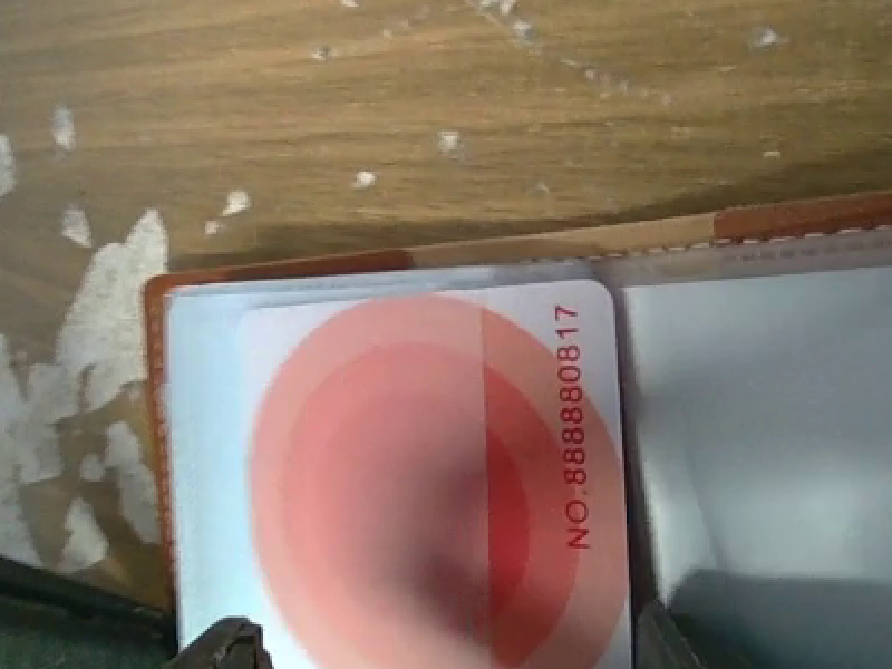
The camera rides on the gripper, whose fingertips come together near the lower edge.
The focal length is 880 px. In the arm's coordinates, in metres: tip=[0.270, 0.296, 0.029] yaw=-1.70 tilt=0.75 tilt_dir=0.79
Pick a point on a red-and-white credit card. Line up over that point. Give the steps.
Red-and-white credit card: at (427, 498)
Spot straight below the gripper: (495, 646)
Error right in the picture ≈ -0.009 m
Error up in the picture ≈ 0.017 m
Picture right, in the arm's axes = (cos(yaw), sin(yaw)) = (cos(-1.70), sin(-1.70)) = (-0.129, -0.992)
Picture up, in the arm's axes = (-sin(yaw), cos(yaw)) = (0.992, -0.129)
Move = error right · picture right + error up · picture up = -0.009 · (-0.129, -0.992) + 0.017 · (0.992, -0.129) = (0.018, 0.007) m
New position = tip + move = (0.270, 0.296) + (0.018, 0.007) = (0.288, 0.303) m
Distance to move = √(0.018² + 0.007²) = 0.019 m
Lined up before moving (within 0.02 m)? 0.019 < 0.02, so yes
